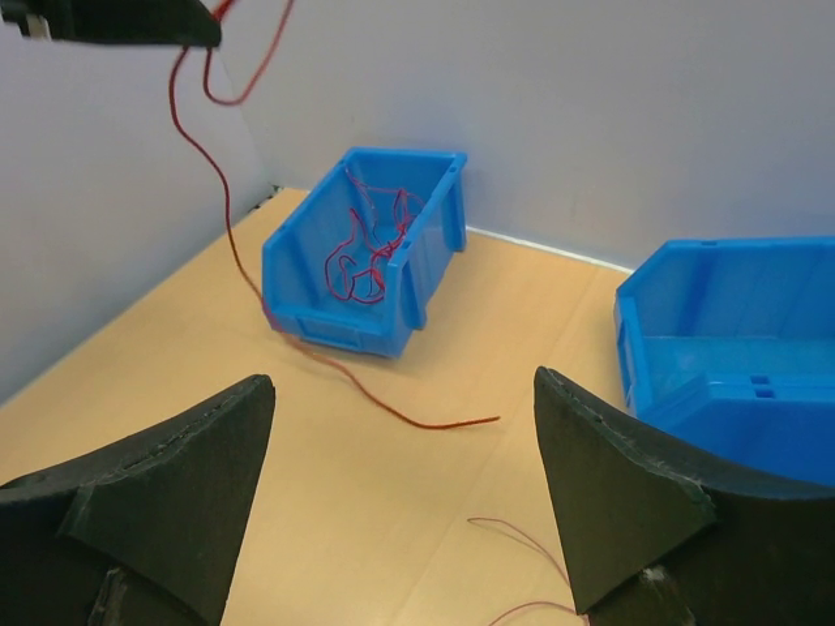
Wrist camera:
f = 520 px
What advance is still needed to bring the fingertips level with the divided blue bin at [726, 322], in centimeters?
21.3
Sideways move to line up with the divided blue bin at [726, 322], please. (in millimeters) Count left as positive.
-286
